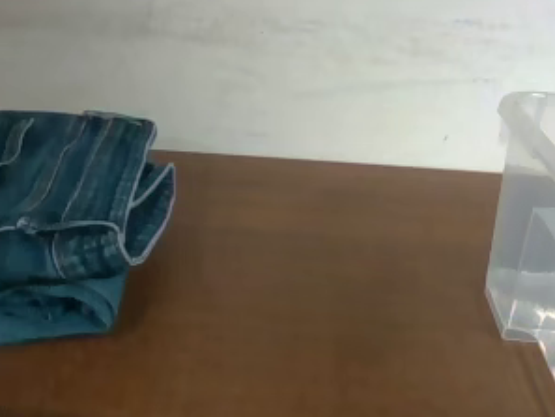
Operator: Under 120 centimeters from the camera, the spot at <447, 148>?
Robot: yes
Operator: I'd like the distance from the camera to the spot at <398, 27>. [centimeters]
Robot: 56.7 centimeters
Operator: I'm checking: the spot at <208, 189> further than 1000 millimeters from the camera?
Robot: no
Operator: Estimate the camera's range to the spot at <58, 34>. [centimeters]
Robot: 58.6 centimeters
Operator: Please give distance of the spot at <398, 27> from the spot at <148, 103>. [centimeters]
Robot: 25.3 centimeters
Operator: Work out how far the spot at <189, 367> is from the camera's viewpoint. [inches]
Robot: 13.8 inches
